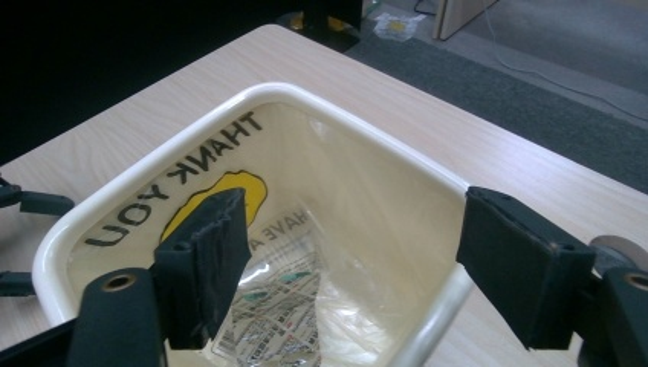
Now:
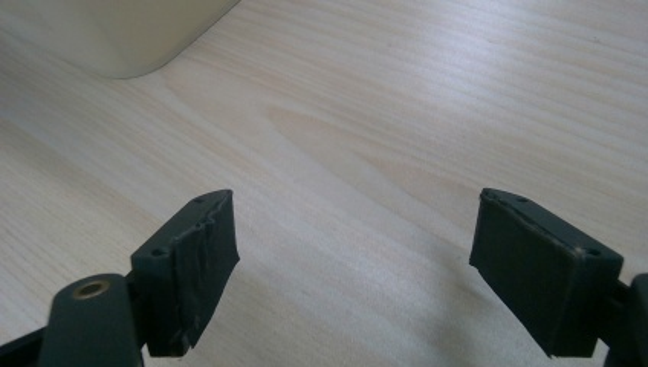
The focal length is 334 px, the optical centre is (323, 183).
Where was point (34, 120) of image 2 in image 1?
out of view
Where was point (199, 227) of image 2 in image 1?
on the gripper
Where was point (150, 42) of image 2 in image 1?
out of view
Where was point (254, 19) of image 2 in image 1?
out of view
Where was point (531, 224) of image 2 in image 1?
on the gripper
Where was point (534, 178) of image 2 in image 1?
out of view
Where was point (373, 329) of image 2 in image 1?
out of view
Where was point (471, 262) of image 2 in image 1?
on the gripper
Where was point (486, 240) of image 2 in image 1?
on the gripper
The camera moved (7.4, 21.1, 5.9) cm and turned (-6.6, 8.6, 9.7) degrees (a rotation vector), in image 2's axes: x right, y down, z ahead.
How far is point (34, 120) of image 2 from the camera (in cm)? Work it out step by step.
Match in image 1: out of view, so can't triangulate
Depth ≈ 15.6 cm
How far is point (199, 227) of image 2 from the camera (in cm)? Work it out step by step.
Match in image 1: it moves with the camera, so can't triangulate
Depth ≈ 7.4 cm
